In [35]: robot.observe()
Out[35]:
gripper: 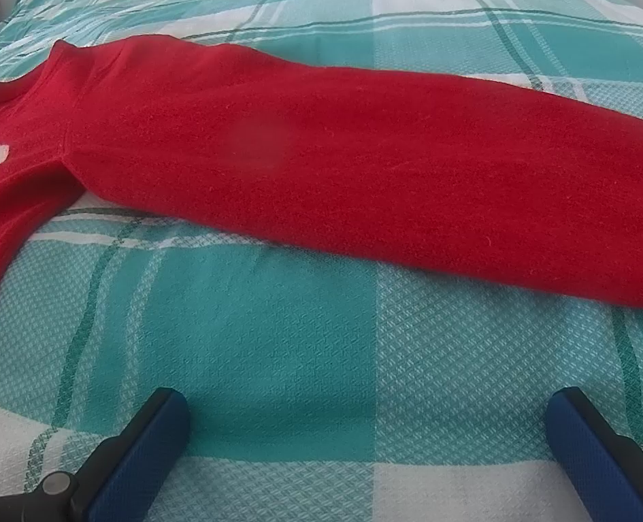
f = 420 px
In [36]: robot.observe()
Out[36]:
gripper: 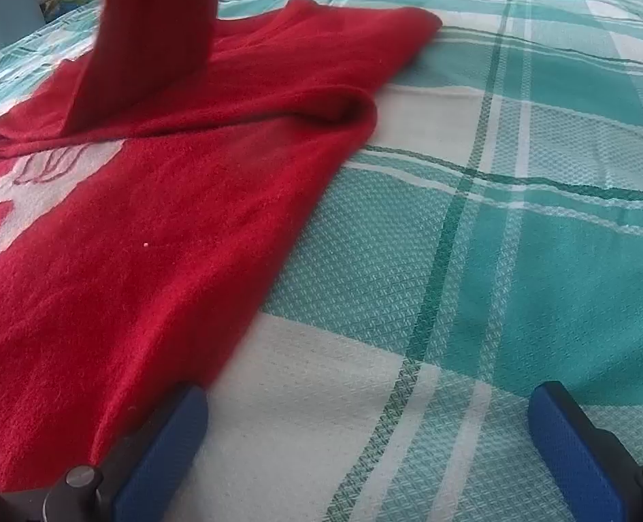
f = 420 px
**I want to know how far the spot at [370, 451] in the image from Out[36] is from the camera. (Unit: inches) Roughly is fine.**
3 inches.

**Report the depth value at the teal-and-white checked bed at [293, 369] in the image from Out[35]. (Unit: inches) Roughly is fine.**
4 inches.

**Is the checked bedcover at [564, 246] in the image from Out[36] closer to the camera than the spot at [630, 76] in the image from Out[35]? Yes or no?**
Yes.

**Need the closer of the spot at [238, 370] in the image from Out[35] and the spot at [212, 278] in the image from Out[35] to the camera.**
The spot at [238, 370] in the image from Out[35].

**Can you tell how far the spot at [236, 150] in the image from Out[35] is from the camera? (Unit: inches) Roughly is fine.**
6 inches.

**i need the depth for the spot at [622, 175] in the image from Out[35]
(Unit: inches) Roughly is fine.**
5 inches.

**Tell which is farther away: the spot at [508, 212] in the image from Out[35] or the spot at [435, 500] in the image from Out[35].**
The spot at [508, 212] in the image from Out[35].

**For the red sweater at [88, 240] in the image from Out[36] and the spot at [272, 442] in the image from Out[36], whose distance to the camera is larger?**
The red sweater at [88, 240] in the image from Out[36].

